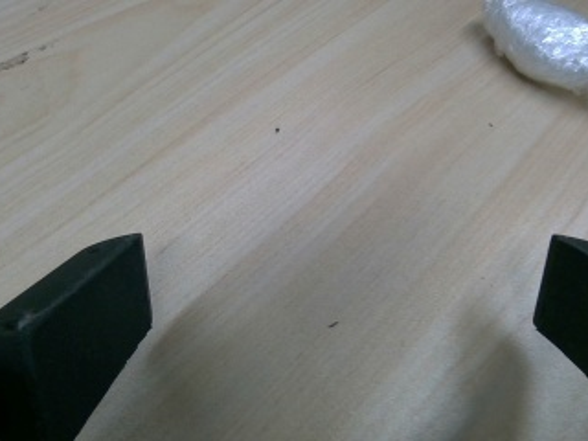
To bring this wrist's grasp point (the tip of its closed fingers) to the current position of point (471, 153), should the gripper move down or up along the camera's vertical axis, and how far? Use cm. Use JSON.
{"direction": "up", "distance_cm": 2.9}

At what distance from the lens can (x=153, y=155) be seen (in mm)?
130

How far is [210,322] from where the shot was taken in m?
0.105

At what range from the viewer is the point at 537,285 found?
0.107m

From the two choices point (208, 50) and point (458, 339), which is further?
point (208, 50)

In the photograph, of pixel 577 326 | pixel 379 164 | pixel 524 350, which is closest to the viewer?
pixel 577 326

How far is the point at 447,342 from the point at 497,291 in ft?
0.069

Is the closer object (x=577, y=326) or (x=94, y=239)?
(x=577, y=326)

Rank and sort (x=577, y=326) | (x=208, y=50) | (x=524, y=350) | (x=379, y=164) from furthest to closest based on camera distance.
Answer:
(x=208, y=50) → (x=379, y=164) → (x=524, y=350) → (x=577, y=326)

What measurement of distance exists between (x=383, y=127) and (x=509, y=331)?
0.240 feet

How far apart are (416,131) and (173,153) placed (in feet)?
0.264

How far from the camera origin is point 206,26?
15.9cm

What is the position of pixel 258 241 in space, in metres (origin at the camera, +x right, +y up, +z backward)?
(-0.010, -0.006, -0.115)

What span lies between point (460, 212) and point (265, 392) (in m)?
0.075

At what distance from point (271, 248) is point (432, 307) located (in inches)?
1.84

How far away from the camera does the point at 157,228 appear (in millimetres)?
117

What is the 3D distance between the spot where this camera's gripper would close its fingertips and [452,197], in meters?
0.039

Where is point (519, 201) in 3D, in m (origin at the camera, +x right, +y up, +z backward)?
(0.069, 0.006, -0.120)

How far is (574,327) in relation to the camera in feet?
0.245

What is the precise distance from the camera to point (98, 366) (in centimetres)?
6.8

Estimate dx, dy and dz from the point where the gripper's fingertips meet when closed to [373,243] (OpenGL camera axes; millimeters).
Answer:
(10, 1, -1)

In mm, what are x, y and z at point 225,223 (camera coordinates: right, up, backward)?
(-20, -1, -118)

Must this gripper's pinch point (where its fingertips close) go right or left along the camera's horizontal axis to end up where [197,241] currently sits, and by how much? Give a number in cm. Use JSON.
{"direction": "left", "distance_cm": 4.1}

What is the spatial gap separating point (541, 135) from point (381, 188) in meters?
0.060

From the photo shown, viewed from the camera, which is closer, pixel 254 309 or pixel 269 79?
pixel 254 309

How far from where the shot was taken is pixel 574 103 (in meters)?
0.138

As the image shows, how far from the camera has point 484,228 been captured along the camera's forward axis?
0.115 meters
